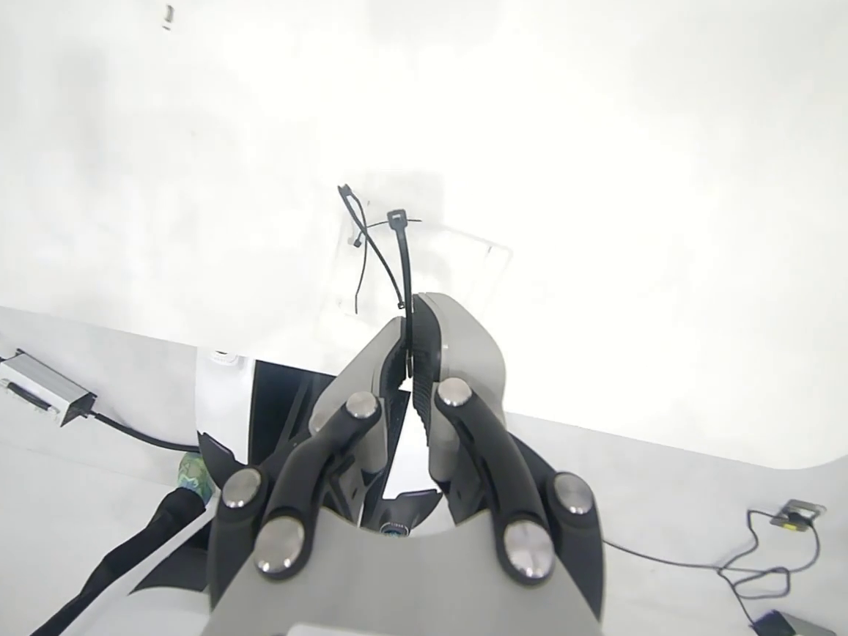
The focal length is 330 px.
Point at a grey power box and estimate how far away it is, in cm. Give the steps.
Pixel: (22, 375)
Endpoints: (33, 406), (54, 371)
Size in pixels = sqrt((54 - 33)**2 + (406 - 371)**2) = 41 px
Actual size ~ 12.9 cm
Distance from the camera = focal length * actual size / size in pixels = 330 * 12.9 / 41 = 103.8 cm
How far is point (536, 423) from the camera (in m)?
1.060
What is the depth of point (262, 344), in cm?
25.2
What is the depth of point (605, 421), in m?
0.252
